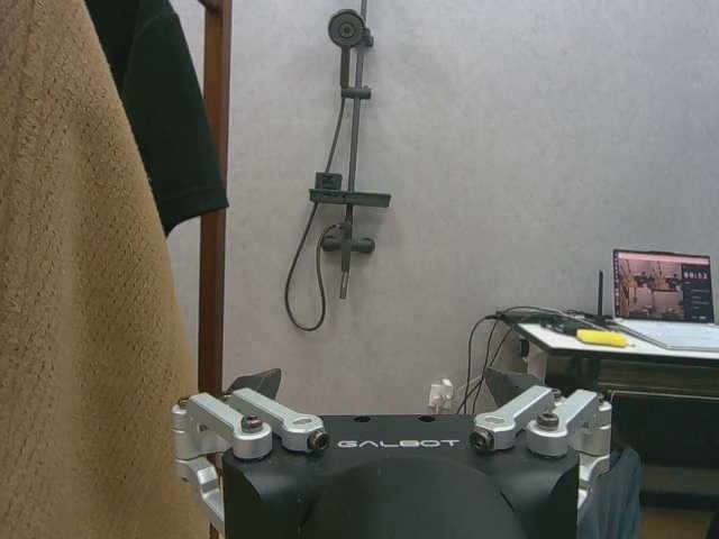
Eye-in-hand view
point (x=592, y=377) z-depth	1.20 m
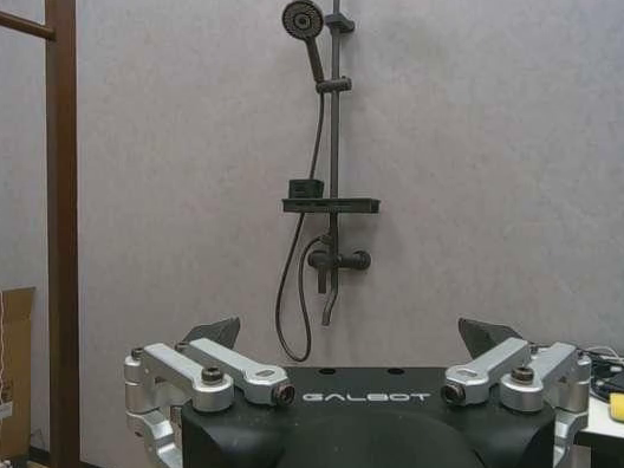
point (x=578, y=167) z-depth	1.16 m
